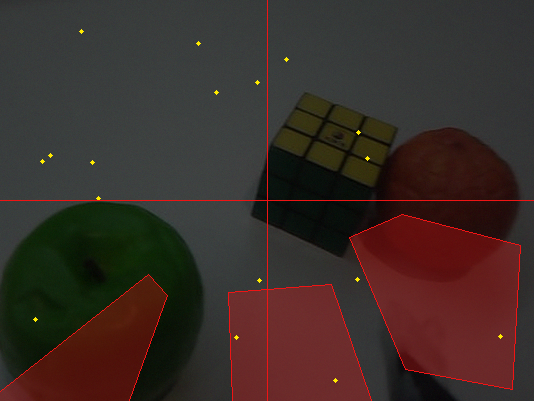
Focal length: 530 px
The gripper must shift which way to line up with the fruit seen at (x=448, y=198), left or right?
right
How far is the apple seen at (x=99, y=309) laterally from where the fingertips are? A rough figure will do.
left by 33 mm
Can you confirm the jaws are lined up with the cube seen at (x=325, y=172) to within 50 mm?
no
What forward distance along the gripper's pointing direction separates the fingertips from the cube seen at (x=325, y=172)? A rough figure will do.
164 mm
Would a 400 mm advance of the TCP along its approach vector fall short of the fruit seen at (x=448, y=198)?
no
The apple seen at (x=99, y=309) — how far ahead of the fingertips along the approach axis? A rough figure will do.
66 mm
